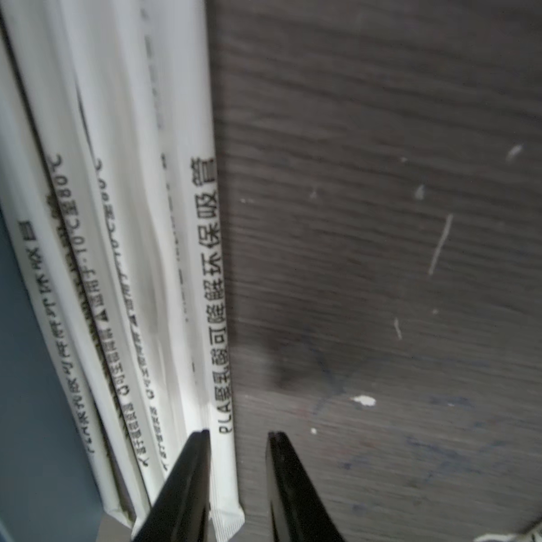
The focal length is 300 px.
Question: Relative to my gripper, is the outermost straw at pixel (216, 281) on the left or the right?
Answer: Left.

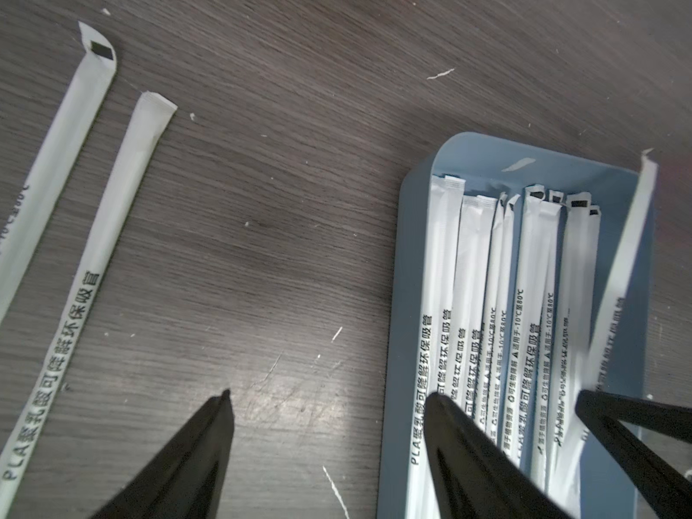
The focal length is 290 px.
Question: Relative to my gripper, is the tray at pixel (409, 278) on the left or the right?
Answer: Right.

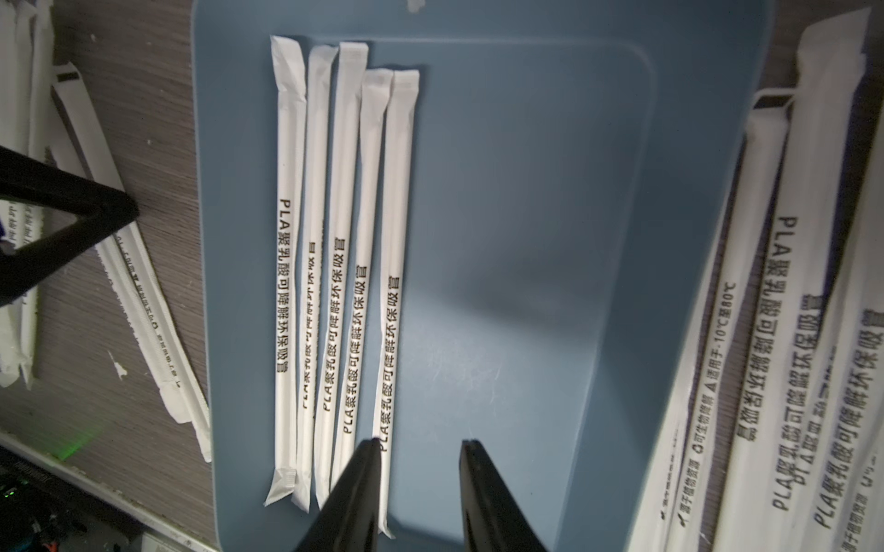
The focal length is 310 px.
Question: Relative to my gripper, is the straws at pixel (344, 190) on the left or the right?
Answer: Left.

